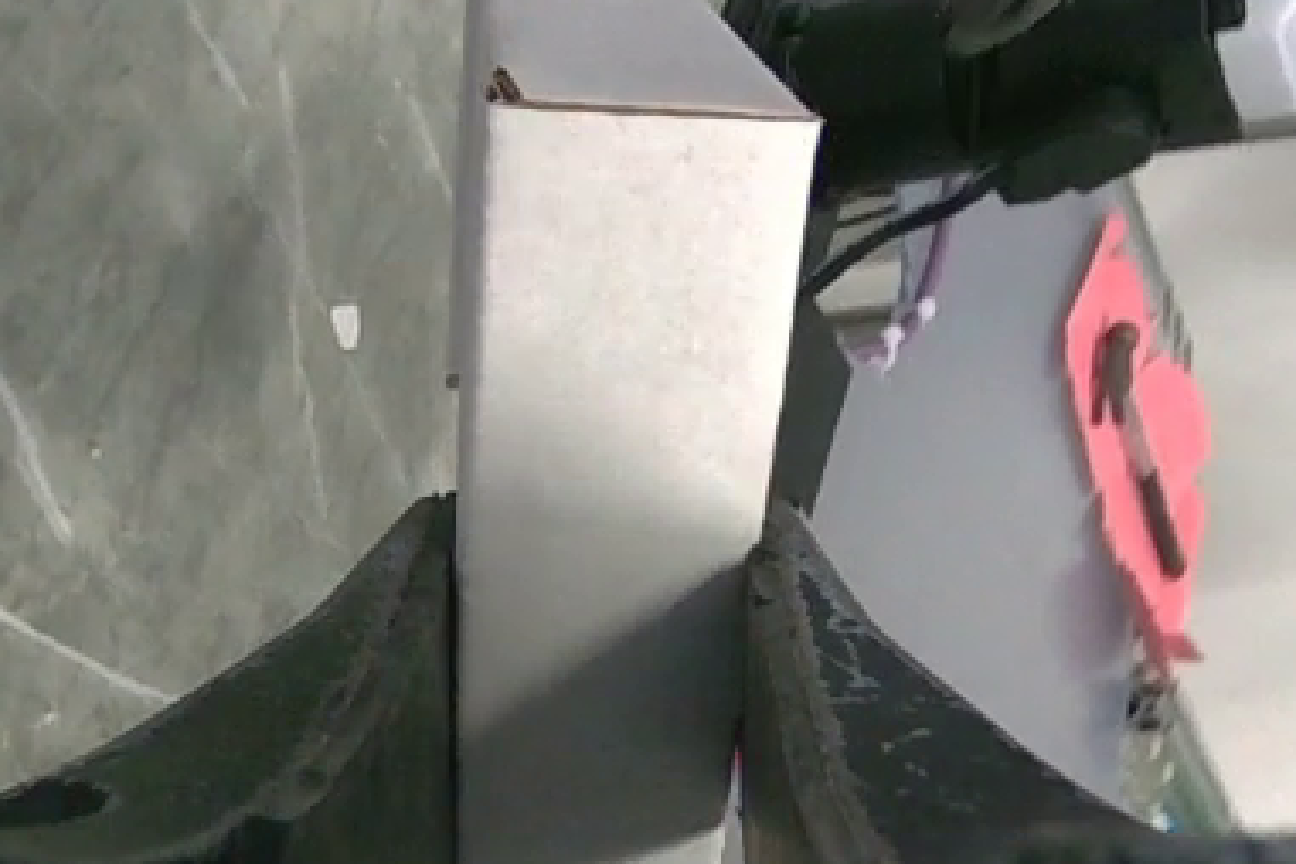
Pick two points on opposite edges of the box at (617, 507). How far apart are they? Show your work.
Real span ≈ 2.5 cm
Edge pixels: (461, 499), (763, 515)
Span in pixels = sqrt((763 - 461)^2 + (515 - 499)^2) = 302 px
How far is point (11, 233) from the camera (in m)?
0.249
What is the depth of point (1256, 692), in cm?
169.1
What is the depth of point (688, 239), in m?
0.113
